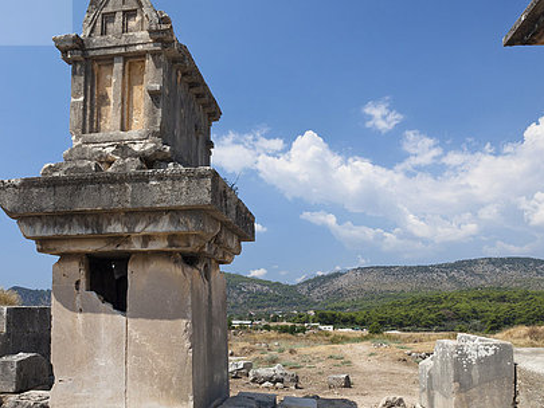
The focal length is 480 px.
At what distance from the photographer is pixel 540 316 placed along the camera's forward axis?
33.5 meters

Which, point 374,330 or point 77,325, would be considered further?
point 374,330

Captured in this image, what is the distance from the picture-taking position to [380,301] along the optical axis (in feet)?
228

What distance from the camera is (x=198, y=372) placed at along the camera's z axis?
367 cm

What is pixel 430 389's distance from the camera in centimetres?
477

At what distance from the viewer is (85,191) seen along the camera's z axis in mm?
3594

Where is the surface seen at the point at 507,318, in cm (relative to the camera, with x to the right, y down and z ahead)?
(1722, 843, 3521)

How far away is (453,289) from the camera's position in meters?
72.6

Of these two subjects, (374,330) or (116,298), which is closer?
(116,298)

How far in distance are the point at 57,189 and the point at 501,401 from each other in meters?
3.84

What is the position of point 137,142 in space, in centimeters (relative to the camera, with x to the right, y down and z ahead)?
(-107, -48, 384)

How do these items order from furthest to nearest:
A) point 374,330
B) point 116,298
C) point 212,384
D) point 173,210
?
point 374,330 > point 116,298 > point 212,384 > point 173,210

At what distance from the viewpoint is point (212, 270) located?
450 centimetres

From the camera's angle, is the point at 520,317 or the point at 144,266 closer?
the point at 144,266

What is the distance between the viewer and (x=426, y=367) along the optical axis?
16.6 feet

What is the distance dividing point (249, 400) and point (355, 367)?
30.2ft

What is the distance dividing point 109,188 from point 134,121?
0.73 metres

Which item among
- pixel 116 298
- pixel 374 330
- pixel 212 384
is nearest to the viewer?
pixel 212 384

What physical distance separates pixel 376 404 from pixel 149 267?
512 cm

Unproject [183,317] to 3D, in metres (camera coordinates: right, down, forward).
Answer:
(-0.66, 0.85, 3.57)

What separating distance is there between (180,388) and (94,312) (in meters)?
0.91

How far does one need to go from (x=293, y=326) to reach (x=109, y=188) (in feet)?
86.2

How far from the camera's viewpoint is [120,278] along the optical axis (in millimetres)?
5203
